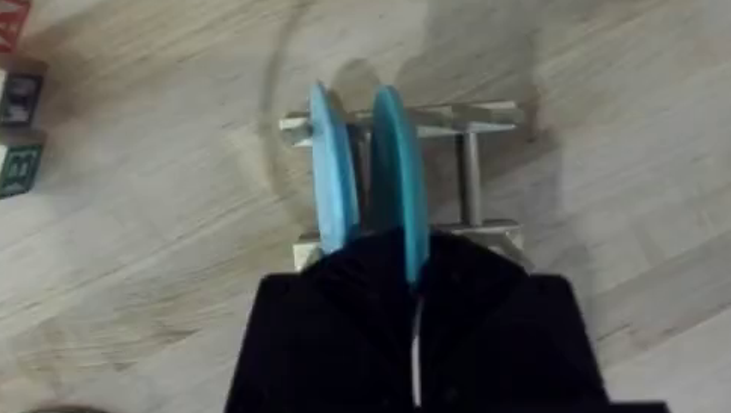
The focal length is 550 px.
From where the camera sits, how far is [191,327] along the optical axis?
12.95 inches

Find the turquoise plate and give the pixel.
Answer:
(396, 180)

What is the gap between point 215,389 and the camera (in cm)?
33.5

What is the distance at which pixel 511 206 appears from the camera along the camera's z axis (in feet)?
1.03

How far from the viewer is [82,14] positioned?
0.30 metres

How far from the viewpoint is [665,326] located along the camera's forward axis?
321 millimetres

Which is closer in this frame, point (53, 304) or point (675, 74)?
point (675, 74)

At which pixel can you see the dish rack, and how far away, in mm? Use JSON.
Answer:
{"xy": [470, 182], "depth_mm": 305}

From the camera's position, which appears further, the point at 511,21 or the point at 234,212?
the point at 234,212

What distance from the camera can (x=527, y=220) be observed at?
31.4 centimetres

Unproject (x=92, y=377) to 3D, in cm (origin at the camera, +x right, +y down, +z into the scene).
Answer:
(-15.8, 9.9, 33.6)

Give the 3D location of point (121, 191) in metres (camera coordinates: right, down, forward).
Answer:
(-0.134, -0.008, 0.318)

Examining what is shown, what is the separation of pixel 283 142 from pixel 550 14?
0.16 metres

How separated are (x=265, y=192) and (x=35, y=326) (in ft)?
0.50

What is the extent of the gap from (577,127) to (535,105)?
2.8 cm

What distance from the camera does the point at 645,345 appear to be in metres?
0.32

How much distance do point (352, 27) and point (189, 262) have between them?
16.0 cm

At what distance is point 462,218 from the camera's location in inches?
12.21
